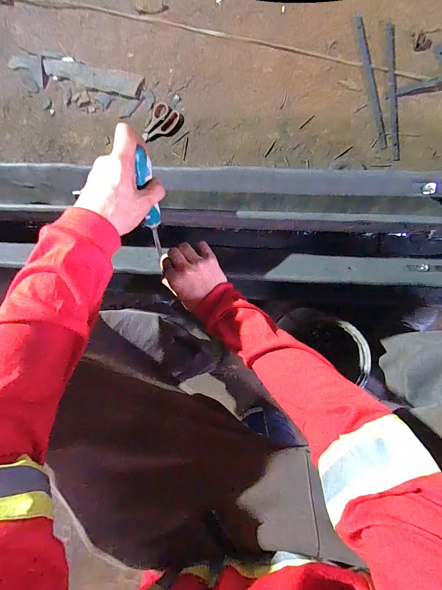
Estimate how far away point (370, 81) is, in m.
0.683
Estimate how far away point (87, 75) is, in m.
0.726
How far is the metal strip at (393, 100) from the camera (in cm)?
67.9
